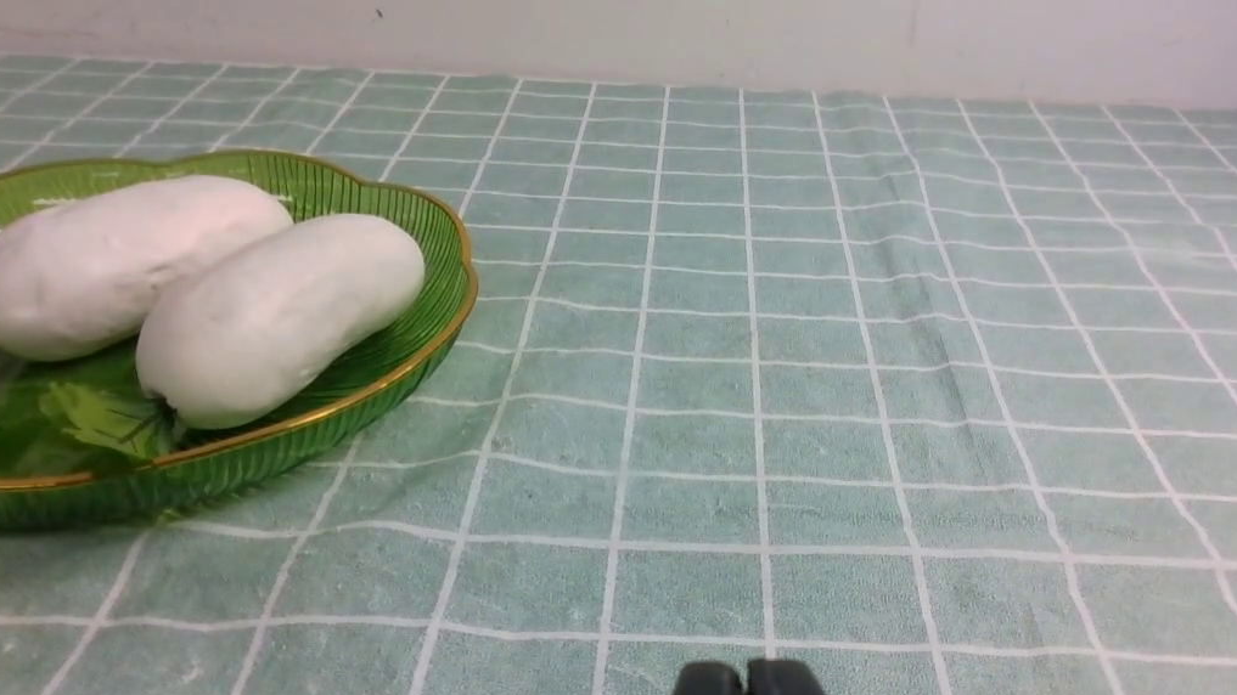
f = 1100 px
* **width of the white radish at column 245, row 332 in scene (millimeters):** 52
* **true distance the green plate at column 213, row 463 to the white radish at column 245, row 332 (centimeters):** 5.3
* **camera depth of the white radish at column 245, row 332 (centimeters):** 35.3
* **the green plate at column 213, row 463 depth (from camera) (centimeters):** 32.1
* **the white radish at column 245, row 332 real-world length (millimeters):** 108
